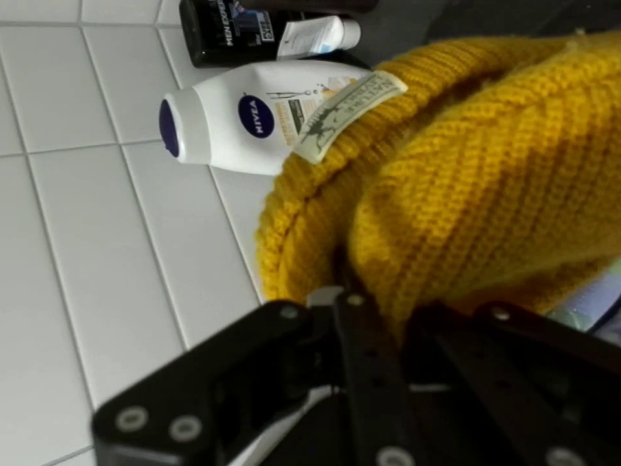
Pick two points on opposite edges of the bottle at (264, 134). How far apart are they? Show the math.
Real span ≈ 10.7 cm
Endpoints: (261, 62), (267, 174)
Span in the image = √((267 − 261)² + (174 − 62)²) = 112 px
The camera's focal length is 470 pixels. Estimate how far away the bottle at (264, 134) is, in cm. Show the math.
Distance from the camera = focal length × real span ÷ span in the image = 470 × 10.7 ÷ 112 = 44.9 cm
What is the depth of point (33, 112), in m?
0.41
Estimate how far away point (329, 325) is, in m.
0.12
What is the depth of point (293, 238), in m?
0.15
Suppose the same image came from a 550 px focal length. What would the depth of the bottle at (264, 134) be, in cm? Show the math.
Distance from the camera = focal length × real span ÷ span in the image = 550 × 10.7 ÷ 112 = 52.5 cm
